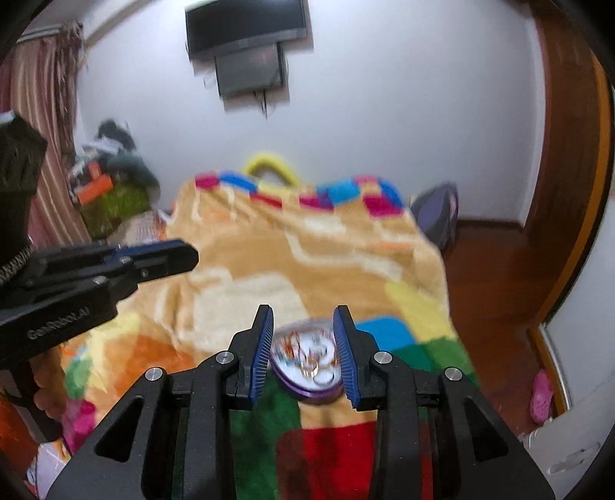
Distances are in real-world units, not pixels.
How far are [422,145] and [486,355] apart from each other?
1.238 meters

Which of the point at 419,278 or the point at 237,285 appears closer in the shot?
the point at 237,285

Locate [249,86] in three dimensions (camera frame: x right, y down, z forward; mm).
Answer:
(-286, -967, 1093)

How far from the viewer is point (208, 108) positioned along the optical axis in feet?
4.094

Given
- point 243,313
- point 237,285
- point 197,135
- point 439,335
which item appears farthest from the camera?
point 197,135

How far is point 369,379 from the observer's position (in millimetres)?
71

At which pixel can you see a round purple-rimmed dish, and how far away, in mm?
(307,365), 236 mm

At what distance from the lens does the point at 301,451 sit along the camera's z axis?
0.164 metres

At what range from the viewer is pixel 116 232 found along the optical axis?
1060 millimetres

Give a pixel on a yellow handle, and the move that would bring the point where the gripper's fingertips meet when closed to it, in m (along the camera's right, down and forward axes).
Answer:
(271,165), offset (-0.179, -0.601, 1.290)

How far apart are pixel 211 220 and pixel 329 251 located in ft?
1.274

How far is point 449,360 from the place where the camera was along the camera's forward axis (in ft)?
0.761

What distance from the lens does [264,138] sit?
53.27 inches

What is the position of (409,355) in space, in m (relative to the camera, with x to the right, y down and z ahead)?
(0.132, 0.121, 0.245)

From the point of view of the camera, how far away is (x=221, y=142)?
1386 millimetres

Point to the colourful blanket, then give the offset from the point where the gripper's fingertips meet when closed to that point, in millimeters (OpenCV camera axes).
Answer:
(315, 246), offset (29, -52, 315)

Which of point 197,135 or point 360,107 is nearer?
point 360,107

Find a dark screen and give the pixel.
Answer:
[246,34]

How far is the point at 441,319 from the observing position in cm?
30.1

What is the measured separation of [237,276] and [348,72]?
4.339 feet

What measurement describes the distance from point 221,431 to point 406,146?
1.570 meters
